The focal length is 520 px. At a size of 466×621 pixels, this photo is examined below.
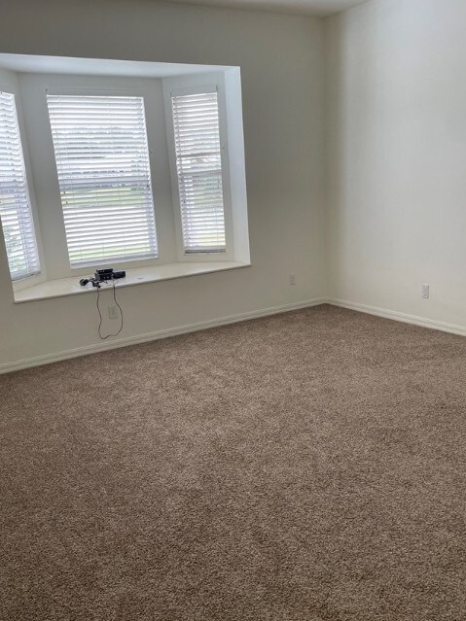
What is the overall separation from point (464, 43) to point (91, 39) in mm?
2743

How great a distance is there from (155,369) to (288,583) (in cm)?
231

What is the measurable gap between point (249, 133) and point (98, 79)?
143cm

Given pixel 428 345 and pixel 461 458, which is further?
pixel 428 345

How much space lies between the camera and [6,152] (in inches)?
167

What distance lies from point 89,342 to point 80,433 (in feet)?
4.93

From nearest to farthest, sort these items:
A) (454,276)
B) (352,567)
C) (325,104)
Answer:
(352,567) < (454,276) < (325,104)

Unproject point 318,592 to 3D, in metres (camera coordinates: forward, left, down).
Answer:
(1.73, -0.29, 0.95)

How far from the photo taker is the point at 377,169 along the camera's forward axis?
4.71 meters

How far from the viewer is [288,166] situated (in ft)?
16.5

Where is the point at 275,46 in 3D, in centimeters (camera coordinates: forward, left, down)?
(475, -38, -238)

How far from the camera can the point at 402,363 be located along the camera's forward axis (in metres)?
3.70

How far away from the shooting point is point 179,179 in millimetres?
5138

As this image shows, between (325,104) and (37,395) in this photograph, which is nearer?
(37,395)

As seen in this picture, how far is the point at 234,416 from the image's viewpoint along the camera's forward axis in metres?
3.06

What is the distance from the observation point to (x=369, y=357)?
388 centimetres

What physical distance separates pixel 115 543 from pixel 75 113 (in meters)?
3.88

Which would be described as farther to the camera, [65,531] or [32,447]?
[32,447]

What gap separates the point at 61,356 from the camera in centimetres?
423

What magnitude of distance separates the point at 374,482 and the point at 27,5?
12.5 ft

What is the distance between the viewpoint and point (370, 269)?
5.00 m

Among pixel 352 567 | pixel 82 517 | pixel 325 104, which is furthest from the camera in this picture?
pixel 325 104

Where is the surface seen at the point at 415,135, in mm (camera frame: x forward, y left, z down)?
(4327, -1502, -1437)
